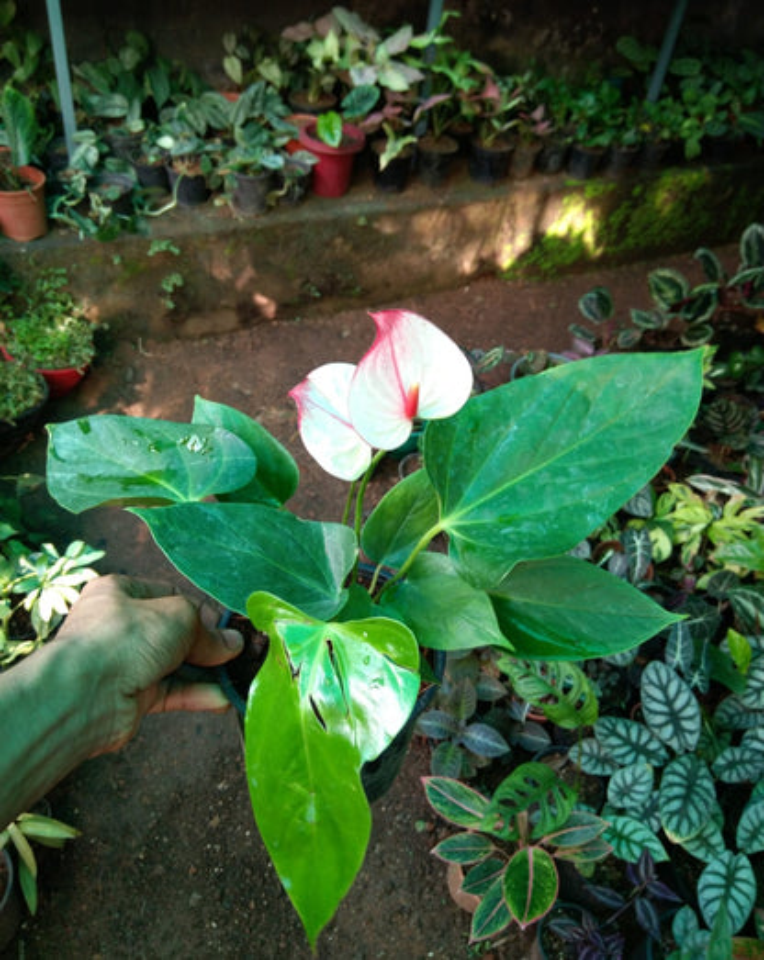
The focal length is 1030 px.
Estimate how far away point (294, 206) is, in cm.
140.3
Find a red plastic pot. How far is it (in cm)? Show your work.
Position in the image: (333, 158)
Edges: (329, 195), (346, 123)
Apparent span = √((346 - 329)² + (195 - 123)²) = 74 px
Actual span ≈ 10.0 cm
Distance = focal length × actual span / apparent span = 1030 × 10.0 / 74 = 139.2 cm
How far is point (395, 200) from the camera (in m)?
1.47
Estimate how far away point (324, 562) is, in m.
0.56
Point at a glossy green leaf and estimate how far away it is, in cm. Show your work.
Position in the image: (553, 456)
Edges: (443, 525), (700, 360)
Apparent span = √((700 - 443)² + (525 - 360)²) = 305 px
Actual span ≈ 15.4 cm
Distance = focal length × actual span / apparent span = 1030 × 15.4 / 305 = 52.0 cm
